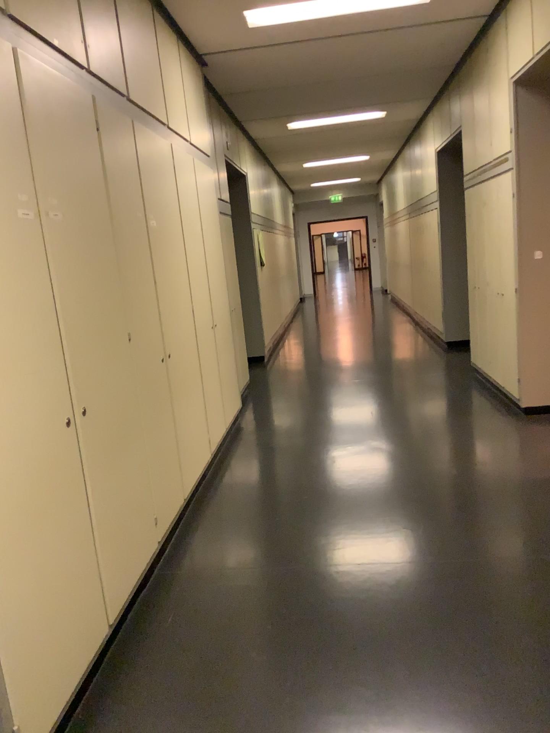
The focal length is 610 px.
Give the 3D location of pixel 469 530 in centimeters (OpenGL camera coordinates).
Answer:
(95, -83, -294)

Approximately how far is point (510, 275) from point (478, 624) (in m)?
2.85

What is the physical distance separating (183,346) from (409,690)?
2184 millimetres

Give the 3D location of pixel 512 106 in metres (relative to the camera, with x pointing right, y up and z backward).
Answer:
(1.65, 1.75, -4.20)

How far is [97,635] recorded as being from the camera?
7.02ft

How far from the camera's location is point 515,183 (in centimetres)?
424

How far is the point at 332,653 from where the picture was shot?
7.13 ft

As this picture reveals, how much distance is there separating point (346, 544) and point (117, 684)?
124 cm

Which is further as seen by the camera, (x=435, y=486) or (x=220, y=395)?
(x=220, y=395)

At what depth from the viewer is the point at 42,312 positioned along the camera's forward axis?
6.25ft

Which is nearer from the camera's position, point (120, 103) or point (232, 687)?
point (232, 687)

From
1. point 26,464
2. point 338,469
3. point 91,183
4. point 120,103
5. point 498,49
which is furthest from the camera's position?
point 498,49

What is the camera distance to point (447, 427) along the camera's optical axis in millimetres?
4508

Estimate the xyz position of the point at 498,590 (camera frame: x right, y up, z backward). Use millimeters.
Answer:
(902, -929, -2434)

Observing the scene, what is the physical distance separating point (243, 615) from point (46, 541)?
983 millimetres

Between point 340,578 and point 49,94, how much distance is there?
7.31ft

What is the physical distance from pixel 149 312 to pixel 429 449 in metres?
2.18

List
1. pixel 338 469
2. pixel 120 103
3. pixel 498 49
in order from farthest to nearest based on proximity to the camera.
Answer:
pixel 498 49
pixel 338 469
pixel 120 103

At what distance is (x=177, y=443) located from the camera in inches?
131

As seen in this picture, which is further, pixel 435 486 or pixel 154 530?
pixel 435 486

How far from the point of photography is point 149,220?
3.13 m

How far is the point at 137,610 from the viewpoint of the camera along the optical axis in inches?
100.0

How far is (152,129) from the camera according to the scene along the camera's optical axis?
3.34m
